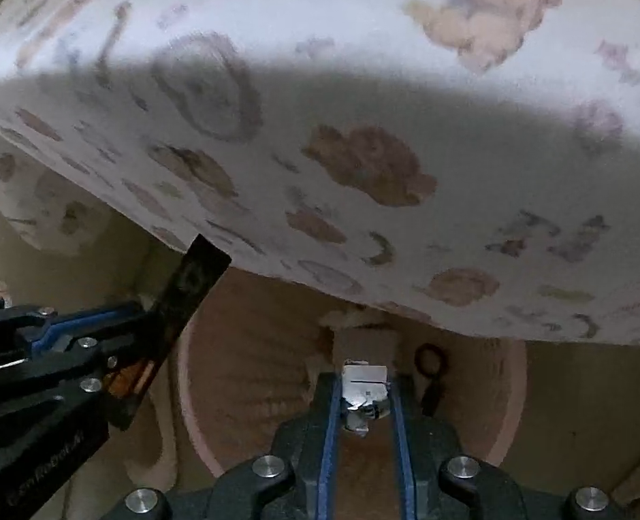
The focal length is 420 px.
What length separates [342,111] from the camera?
83 millimetres

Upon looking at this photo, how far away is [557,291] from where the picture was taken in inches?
4.68

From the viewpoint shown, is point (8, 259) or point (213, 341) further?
point (8, 259)

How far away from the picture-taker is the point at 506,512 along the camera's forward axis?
58mm

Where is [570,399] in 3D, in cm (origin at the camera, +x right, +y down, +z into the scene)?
(28.1, 15.8, 39.1)

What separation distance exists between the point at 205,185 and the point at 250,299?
21.5 cm

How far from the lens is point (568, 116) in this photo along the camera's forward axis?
6.0cm

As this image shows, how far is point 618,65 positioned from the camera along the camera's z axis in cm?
5.9

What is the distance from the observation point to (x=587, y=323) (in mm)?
141

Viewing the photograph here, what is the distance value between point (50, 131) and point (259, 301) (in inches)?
9.47

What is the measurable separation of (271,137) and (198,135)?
28 mm

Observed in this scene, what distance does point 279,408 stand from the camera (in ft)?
1.32

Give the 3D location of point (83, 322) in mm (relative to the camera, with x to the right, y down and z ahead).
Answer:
(-94, 23, 145)

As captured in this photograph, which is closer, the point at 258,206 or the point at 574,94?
the point at 574,94

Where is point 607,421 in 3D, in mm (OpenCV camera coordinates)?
(326, 185, 369)

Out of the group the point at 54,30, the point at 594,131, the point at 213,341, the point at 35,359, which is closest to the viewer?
the point at 594,131

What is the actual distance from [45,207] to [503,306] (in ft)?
1.31

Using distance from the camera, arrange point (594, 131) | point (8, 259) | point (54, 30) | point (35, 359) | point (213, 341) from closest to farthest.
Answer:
point (594, 131) < point (35, 359) < point (54, 30) < point (213, 341) < point (8, 259)

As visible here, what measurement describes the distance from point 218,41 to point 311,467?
0.319 feet

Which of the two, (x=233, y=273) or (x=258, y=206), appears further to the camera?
(x=233, y=273)

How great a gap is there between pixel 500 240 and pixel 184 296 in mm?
142

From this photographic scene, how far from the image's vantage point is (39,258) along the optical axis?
42.2 centimetres

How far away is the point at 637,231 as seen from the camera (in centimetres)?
7.0
